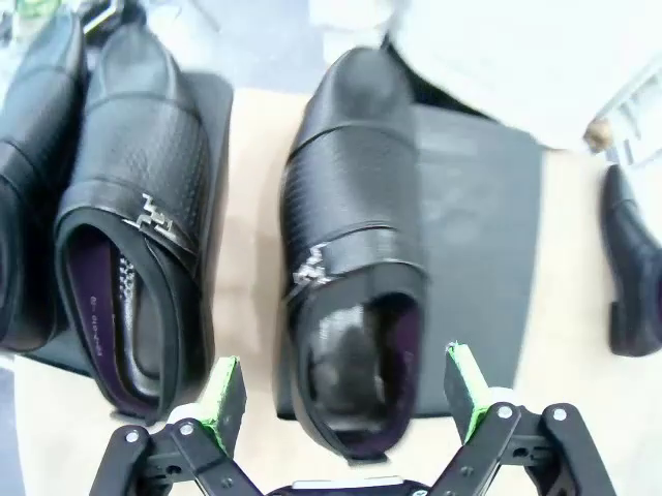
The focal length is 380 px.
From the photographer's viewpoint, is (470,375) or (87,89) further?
(87,89)

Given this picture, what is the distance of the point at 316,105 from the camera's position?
24.4cm

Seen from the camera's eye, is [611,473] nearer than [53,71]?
No

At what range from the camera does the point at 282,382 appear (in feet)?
0.893

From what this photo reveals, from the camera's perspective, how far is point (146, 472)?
3.13 inches

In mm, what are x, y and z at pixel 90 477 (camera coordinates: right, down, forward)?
(-253, 239, 280)

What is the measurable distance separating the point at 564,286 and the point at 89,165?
49.0 cm

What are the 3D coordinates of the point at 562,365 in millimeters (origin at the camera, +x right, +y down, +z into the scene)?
(282, 140, 381)

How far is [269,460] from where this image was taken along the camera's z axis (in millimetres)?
317

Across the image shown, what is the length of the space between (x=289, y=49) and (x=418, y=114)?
4.306 ft

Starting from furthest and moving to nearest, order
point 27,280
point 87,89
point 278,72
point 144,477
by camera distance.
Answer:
point 278,72, point 87,89, point 27,280, point 144,477

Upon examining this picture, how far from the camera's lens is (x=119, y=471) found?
0.226ft

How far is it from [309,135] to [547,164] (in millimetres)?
359

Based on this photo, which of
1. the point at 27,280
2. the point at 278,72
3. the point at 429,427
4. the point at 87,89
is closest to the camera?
the point at 27,280

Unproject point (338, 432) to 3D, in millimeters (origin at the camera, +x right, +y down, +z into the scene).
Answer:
(5, 115, 217)

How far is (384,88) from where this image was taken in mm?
239

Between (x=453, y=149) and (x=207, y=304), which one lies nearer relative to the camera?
(x=207, y=304)

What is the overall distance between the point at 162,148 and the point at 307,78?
128.2 cm

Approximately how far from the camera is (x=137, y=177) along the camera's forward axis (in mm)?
188

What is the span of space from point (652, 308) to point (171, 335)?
48.9 centimetres

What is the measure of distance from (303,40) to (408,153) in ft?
4.579

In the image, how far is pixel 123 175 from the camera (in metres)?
0.183

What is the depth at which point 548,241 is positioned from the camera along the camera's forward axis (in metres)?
0.407
